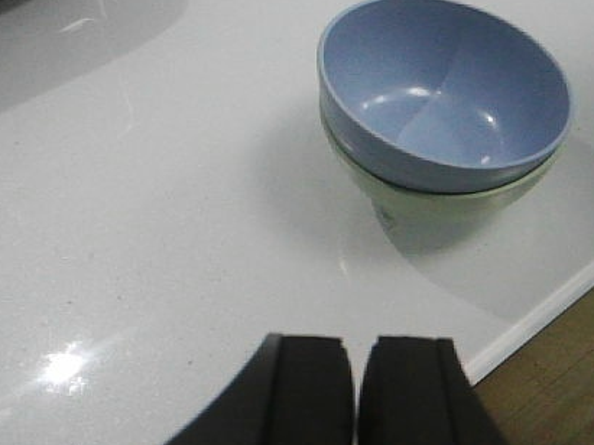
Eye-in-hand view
(1) Is point <265, 333> out past 200 mm from the camera?
1: Yes
2: No
Solution: 1
(2) Out of point <252, 421> and point <120, 161>, which is closer in?
1: point <120, 161>
2: point <252, 421>
Solution: 2
(3) Report the depth value at point <132, 335>.
1: 378 mm
2: 639 mm
3: 1827 mm
4: 1080 mm
Solution: 1
(4) How far off is point <437, 19> from whoever took this picture?
1: 406 mm
2: 185 mm
Solution: 1
